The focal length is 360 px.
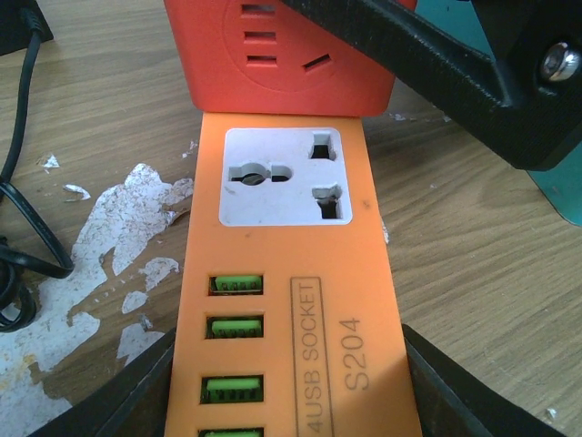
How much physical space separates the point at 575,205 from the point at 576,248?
1.7cm

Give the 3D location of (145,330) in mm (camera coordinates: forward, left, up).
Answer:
(103, 42, -32)

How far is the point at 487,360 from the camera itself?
11.0 cm

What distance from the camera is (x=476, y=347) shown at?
11.1 centimetres

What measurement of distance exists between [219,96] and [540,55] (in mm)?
76

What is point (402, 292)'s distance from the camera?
0.388 ft

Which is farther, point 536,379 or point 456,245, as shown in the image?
point 456,245

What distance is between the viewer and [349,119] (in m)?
0.110

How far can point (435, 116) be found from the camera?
0.538 feet

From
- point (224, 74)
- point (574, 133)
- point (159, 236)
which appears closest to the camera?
point (574, 133)

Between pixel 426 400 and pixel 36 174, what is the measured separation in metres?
0.141

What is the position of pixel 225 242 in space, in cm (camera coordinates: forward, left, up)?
(8.8, 1.6, -0.5)

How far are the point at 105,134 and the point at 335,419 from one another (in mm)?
129

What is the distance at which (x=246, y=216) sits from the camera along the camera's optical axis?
0.092 m

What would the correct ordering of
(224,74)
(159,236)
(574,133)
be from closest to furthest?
(574,133) → (224,74) → (159,236)

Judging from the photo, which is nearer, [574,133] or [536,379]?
[574,133]

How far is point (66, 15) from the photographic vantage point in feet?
0.570

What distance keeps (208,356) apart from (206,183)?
4.4cm

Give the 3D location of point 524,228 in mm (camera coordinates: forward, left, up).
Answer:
(137, -91, -3)

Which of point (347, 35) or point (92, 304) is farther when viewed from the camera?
point (92, 304)

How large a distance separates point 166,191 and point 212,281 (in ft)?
0.184

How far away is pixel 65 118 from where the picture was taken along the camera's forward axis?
14.1 centimetres

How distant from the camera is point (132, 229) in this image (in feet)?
0.391
